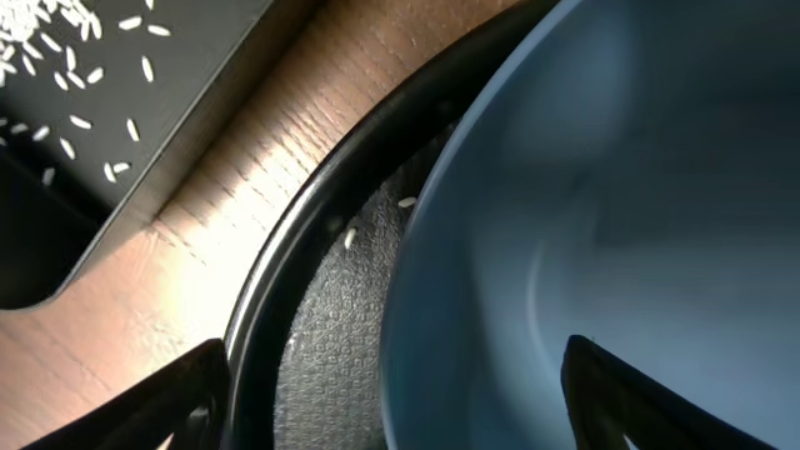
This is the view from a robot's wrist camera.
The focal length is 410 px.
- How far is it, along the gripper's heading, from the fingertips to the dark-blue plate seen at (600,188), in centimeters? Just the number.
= 3.4
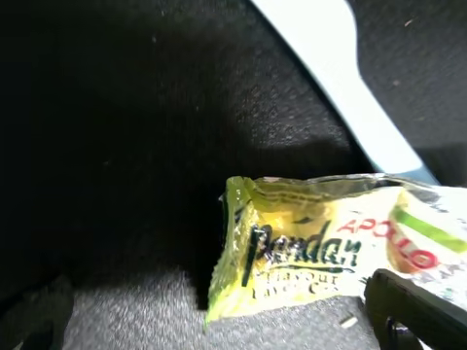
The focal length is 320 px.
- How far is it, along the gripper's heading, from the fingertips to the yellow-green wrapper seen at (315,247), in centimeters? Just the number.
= 1.6
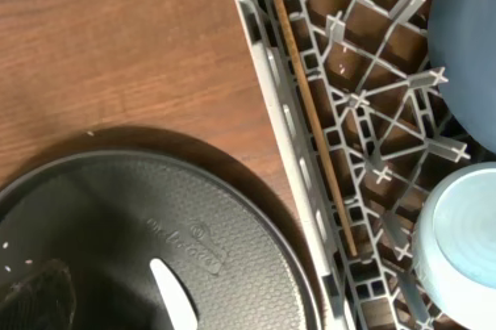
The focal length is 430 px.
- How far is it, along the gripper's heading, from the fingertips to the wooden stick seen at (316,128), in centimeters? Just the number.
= 25.4
